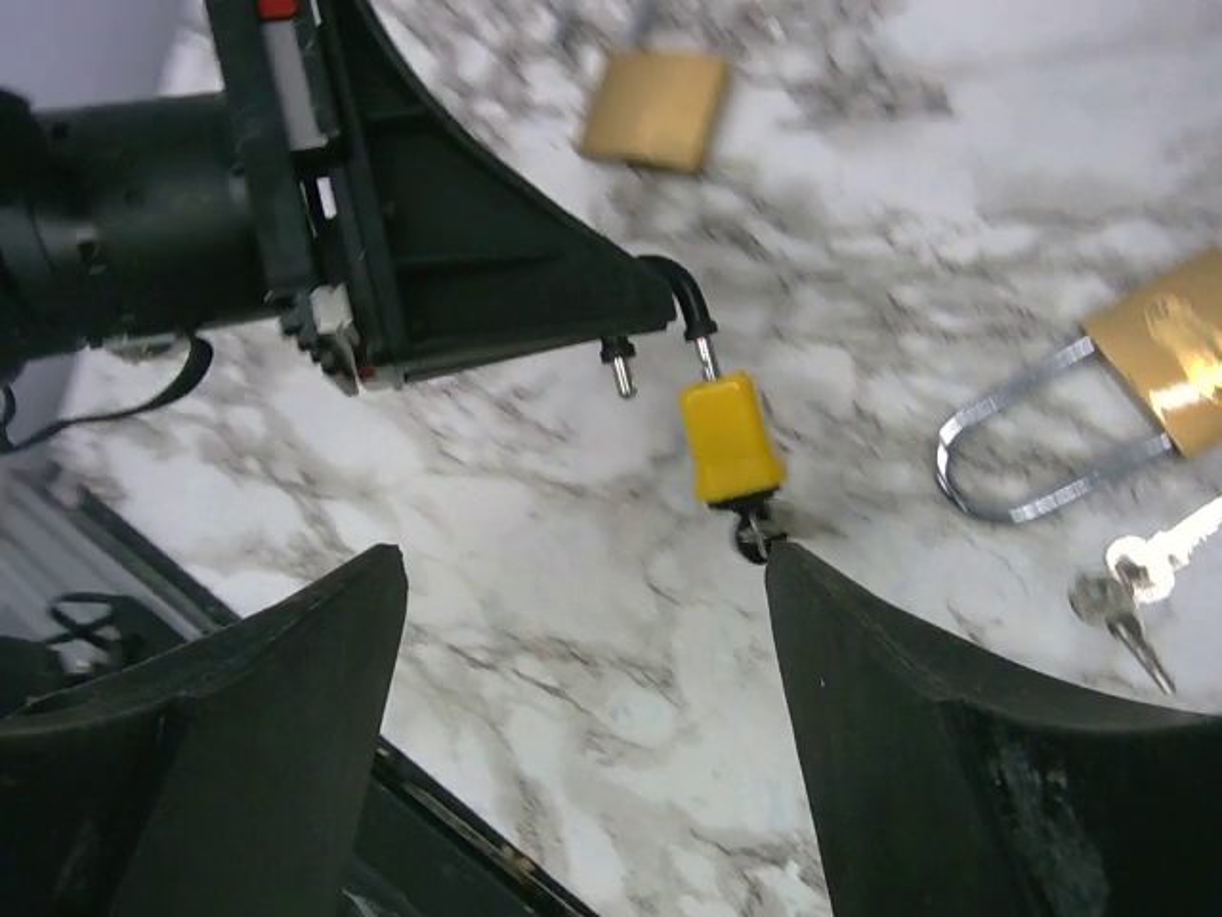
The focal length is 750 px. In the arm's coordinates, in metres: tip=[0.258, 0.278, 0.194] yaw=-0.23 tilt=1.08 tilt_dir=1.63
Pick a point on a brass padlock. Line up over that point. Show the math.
Brass padlock: pixel (1169, 352)
Going straight down, the gripper lands at: (808, 560)
Offset right in the picture ≈ 0.126 m
Offset up in the picture ≈ 0.067 m
Picture right, in the arm's axes = (cos(yaw), sin(yaw)) = (cos(-0.23), sin(-0.23)) = (0.974, -0.228)
Picture up, in the arm's axes = (-sin(yaw), cos(yaw)) = (0.228, 0.974)
Move = offset right * picture right + offset up * picture up = 0.126 * (0.974, -0.228) + 0.067 * (0.228, 0.974) = (0.138, 0.037) m
Goal = tip + move = (0.258, 0.278) + (0.138, 0.037) = (0.396, 0.315) m
Length of the move = sqrt(0.138^2 + 0.037^2) = 0.143 m
Lined up to begin with (within 0.02 m)? 0.143 >= 0.02, so no
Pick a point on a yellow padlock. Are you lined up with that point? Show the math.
Yellow padlock: pixel (732, 438)
Going straight down, the gripper lands at: (808, 560)
Offset right in the picture ≈ 0.002 m
Offset up in the picture ≈ 0.036 m
Picture right, in the arm's axes = (cos(yaw), sin(yaw)) = (cos(-0.23), sin(-0.23)) = (0.974, -0.228)
Picture up, in the arm's axes = (-sin(yaw), cos(yaw)) = (0.228, 0.974)
Move = offset right * picture right + offset up * picture up = 0.002 * (0.974, -0.228) + 0.036 * (0.228, 0.974) = (0.010, 0.035) m
Goal = tip + move = (0.258, 0.278) + (0.010, 0.035) = (0.268, 0.313) m
Length of the move = sqrt(0.010^2 + 0.035^2) = 0.036 m
Lined up (within 0.02 m)? 0.036 >= 0.02, so no
